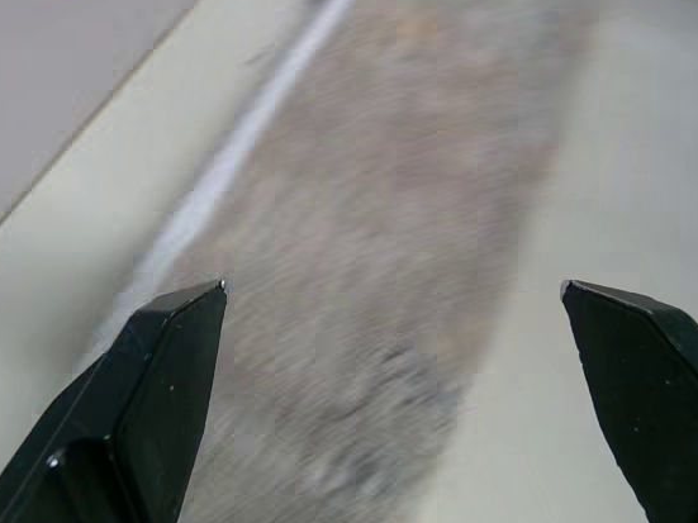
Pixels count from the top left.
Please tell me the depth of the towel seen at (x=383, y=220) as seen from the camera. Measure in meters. That's 0.192 m.
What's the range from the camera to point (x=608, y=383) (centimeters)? Estimated at 8.7 cm.
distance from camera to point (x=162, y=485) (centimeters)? Approximately 7.0 cm.
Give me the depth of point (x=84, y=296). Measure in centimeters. Close to 17.1 cm.
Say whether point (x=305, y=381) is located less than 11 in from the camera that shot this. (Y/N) Y
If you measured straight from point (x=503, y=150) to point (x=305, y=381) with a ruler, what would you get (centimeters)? approx 12.9 cm
